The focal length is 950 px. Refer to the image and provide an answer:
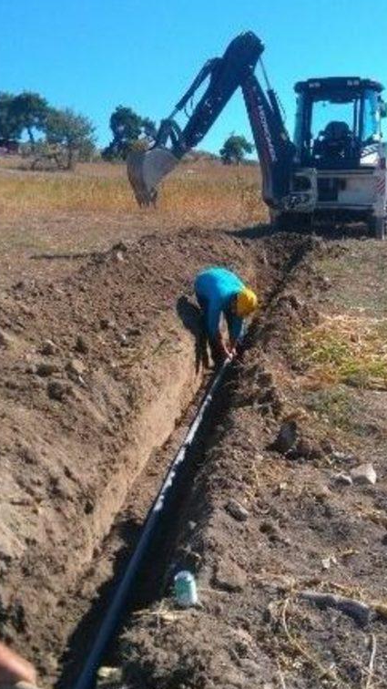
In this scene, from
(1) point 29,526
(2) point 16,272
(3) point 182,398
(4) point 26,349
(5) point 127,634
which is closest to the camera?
(5) point 127,634

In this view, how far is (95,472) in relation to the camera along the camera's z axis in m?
7.09

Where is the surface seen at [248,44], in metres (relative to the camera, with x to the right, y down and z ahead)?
(1.05, -5.78, 18.37)

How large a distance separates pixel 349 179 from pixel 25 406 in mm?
12695

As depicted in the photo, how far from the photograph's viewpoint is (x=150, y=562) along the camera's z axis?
6321mm

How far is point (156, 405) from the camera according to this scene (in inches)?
347

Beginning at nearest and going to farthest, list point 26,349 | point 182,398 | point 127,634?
point 127,634 < point 26,349 < point 182,398

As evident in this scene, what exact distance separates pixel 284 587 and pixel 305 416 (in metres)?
2.61

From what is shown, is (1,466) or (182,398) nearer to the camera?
(1,466)

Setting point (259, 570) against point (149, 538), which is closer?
point (259, 570)

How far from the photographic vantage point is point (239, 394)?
8.37 metres

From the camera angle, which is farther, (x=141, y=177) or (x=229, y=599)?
(x=141, y=177)

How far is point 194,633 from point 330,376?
4452mm

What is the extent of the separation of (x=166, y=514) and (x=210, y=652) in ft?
9.77

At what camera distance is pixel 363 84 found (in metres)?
18.4

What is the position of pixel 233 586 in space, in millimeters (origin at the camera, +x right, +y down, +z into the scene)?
(205, 1238, 4862)

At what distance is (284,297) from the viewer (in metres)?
12.1

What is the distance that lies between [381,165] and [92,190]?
519 inches

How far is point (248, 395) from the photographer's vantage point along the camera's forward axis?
8.13 metres

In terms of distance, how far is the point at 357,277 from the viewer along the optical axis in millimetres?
14551

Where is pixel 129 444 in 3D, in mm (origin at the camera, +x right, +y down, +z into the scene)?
(-527, 825, 7878)

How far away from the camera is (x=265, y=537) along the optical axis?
546 cm

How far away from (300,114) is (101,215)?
806 centimetres
